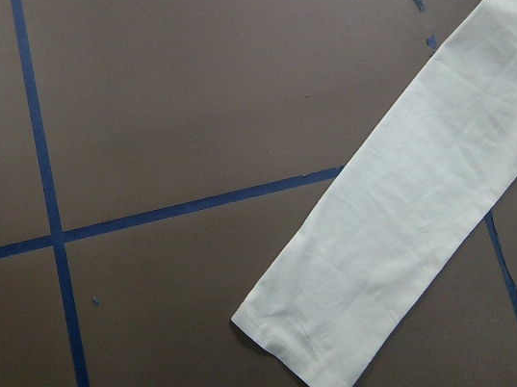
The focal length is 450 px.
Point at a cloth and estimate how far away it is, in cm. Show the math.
Position in the image: (461, 132)
Edges: (380, 121), (492, 205)
Apparent span = √((492 − 380)² + (205 − 121)²) = 140 px
Actual span ≈ 13.5 cm
Depth = focal length × actual span ÷ apparent span = 450 × 13.5 ÷ 140 = 43.4 cm
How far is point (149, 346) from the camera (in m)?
0.39
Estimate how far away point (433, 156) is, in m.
0.44
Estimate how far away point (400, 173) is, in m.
0.44
